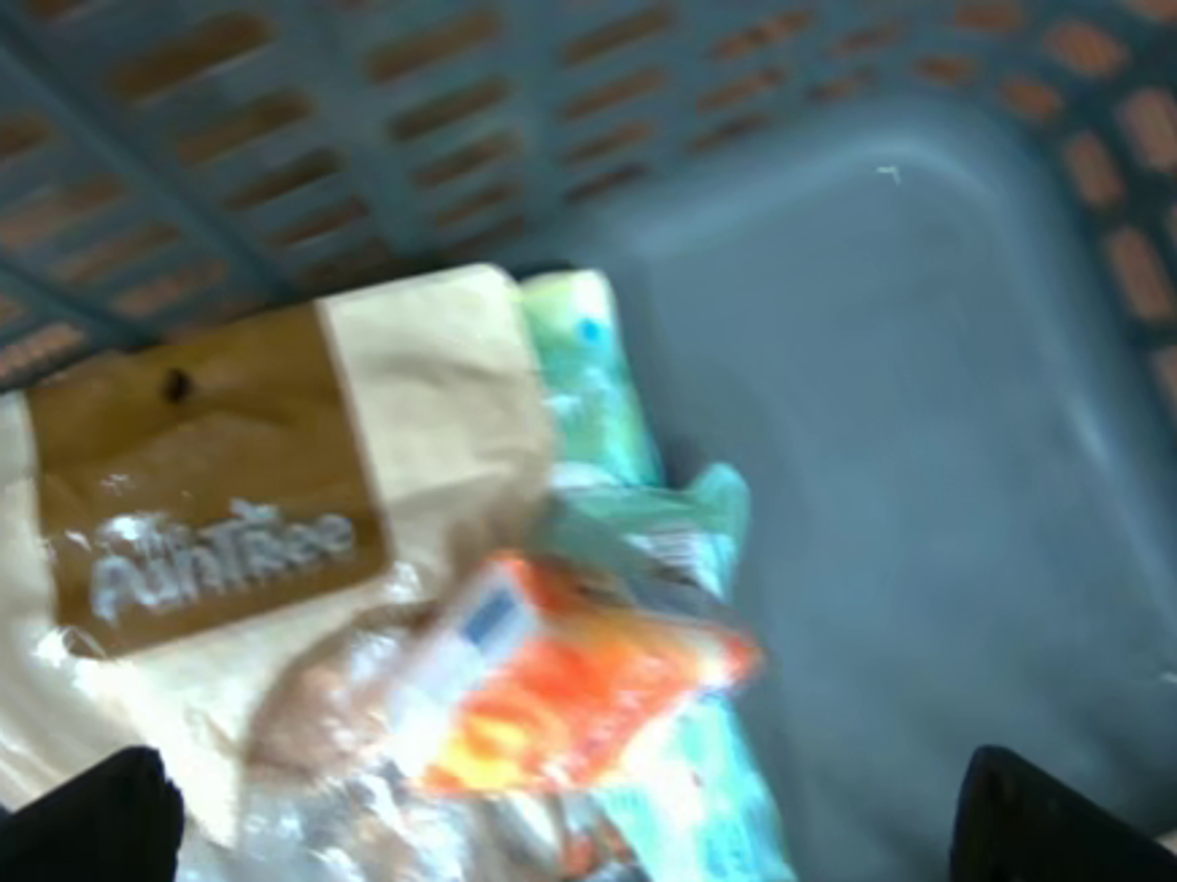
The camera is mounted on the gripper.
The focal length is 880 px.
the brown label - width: 7 centimetres
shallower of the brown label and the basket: the brown label
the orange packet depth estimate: 18 centimetres
